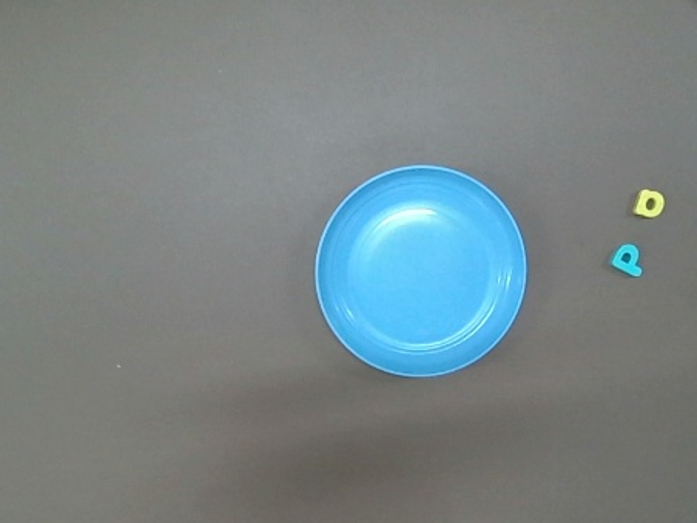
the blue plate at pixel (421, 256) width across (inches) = 8
